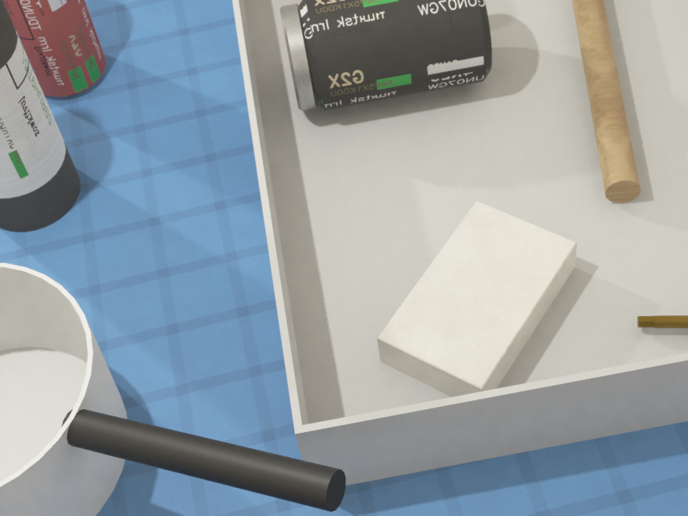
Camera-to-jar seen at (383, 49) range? 85.4 cm.
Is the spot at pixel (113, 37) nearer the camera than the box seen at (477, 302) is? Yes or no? No.
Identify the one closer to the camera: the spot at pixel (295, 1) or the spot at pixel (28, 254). The spot at pixel (28, 254).
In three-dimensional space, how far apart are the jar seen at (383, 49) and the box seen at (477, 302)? 21.3 cm.
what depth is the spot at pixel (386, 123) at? 90.4 cm.
